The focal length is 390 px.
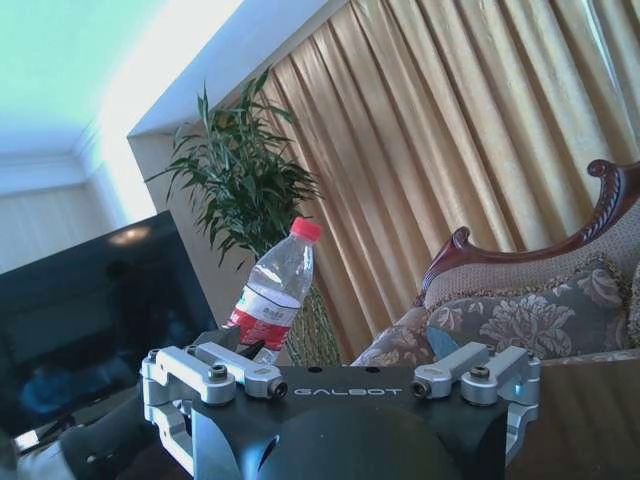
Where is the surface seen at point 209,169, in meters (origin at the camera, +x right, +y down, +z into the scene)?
(-0.597, -0.411, 2.195)

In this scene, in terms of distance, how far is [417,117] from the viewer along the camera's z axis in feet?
7.395

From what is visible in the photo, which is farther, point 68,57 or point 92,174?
point 92,174

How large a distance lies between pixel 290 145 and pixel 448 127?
3.676 ft

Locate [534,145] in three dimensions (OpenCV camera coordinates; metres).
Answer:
(1.093, -0.486, 1.941)

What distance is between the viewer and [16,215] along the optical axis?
286.1 centimetres

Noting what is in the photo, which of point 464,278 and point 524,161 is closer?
point 464,278

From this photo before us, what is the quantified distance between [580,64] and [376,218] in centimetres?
131.4

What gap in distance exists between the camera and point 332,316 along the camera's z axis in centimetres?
295.5

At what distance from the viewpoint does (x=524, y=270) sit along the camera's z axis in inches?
61.49

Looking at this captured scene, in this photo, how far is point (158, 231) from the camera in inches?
96.55

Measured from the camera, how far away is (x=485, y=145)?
2075 mm

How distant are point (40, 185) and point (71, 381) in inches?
63.70

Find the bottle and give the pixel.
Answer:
(275, 290)

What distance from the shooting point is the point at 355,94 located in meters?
2.442

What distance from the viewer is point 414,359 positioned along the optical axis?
1.499 metres

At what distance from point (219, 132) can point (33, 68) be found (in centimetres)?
99.8

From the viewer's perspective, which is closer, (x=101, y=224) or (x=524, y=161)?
(x=524, y=161)
